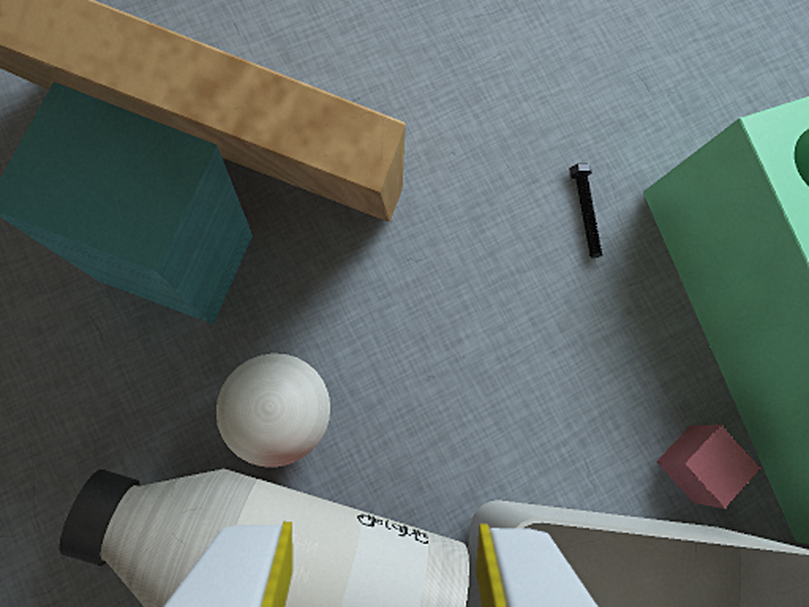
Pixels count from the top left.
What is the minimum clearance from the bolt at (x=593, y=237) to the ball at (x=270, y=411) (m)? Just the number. 0.133
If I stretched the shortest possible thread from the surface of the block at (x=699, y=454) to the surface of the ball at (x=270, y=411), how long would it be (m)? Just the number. 0.144
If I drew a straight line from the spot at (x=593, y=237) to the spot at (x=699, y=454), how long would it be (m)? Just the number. 0.102
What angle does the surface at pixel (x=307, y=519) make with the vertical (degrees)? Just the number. 38
